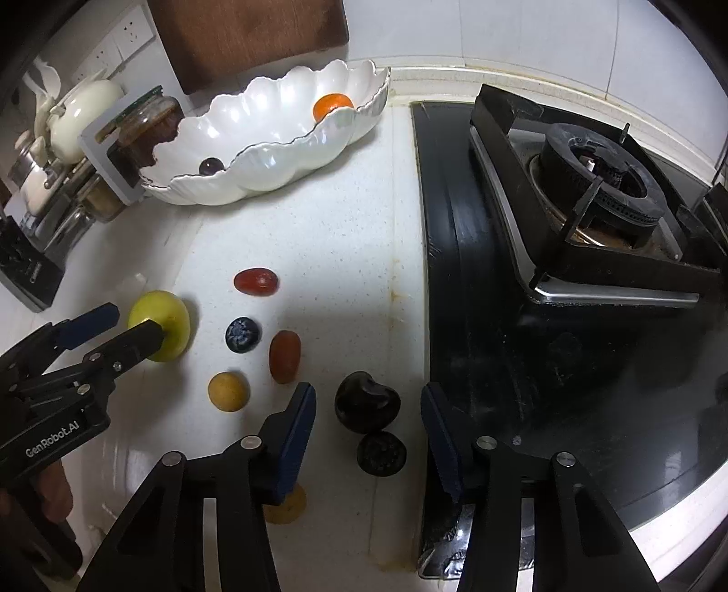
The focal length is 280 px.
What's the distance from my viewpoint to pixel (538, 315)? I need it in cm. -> I'd estimate 13.8 cm.
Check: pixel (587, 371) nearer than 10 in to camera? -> yes
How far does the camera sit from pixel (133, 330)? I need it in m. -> Its depth is about 0.115 m.
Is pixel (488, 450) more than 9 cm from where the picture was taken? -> no
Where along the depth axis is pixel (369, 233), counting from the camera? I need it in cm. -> About 18.8 cm from the camera.
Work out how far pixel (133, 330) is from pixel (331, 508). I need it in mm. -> It's about 141 mm.
